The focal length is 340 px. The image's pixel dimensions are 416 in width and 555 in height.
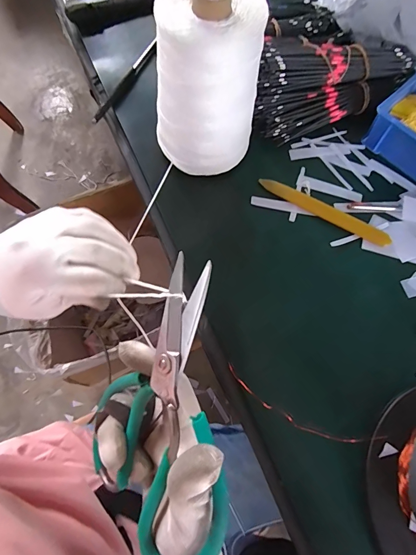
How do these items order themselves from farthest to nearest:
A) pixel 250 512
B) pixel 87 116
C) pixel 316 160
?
pixel 87 116 > pixel 250 512 > pixel 316 160

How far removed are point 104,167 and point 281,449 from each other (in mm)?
1350

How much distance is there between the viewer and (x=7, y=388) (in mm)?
1057

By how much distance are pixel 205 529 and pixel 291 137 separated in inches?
16.67

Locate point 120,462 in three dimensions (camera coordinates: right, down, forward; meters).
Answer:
(-0.058, 0.123, 0.226)

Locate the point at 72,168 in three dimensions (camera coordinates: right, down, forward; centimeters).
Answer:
(-56.7, -45.8, 142.8)

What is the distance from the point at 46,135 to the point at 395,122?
4.889ft

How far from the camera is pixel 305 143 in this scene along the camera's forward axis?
44.6 centimetres

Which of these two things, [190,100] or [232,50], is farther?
[190,100]

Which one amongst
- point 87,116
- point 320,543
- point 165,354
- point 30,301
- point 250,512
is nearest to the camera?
point 165,354

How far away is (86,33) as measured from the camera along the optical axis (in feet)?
1.671

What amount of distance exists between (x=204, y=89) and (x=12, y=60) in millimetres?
1765

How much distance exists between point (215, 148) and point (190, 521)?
333 millimetres

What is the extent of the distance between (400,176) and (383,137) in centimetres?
5.5

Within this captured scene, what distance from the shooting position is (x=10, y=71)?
1.588 m

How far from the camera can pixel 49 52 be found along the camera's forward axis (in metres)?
1.580

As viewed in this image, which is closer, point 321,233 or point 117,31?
point 321,233

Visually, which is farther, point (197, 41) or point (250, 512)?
point (250, 512)

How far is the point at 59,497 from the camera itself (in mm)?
318

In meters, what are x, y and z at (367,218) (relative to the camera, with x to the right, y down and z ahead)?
(0.191, -0.070, 0.407)

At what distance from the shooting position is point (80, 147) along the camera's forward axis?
1.417 m

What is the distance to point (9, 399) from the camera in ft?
3.506

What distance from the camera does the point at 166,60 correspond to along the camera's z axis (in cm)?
30.7
